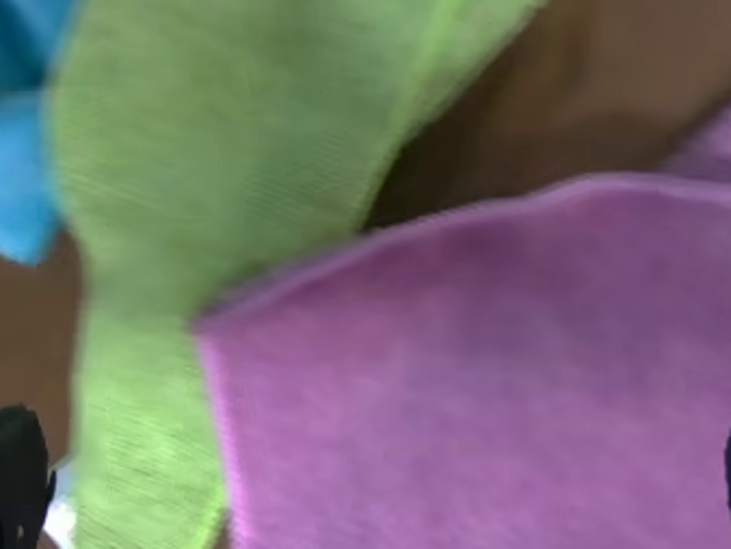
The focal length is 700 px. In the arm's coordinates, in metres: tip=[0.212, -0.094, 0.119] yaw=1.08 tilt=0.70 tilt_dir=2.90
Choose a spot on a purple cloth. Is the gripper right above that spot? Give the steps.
Purple cloth: at (481, 383)
Going straight down, the gripper lands at: (461, 413)
Offset right in the picture: about 0.006 m
Offset up in the picture: about 0.009 m
Picture right, in the arm's axes = (cos(yaw), sin(yaw)) = (cos(1.08), sin(1.08)) = (0.471, 0.882)
Picture up, in the arm's axes = (-sin(yaw), cos(yaw)) = (-0.882, 0.471)
Move = offset right * picture right + offset up * picture up = 0.006 * (0.471, 0.882) + 0.009 * (-0.882, 0.471) = (-0.005, 0.010) m
Target = tip + move = (0.212, -0.094) + (-0.005, 0.010) = (0.207, -0.084) m
Distance to move = sqrt((-0.005)^2 + 0.010^2) = 0.011 m
Lined up (within 0.02 m)? 0.011 < 0.02, so yes
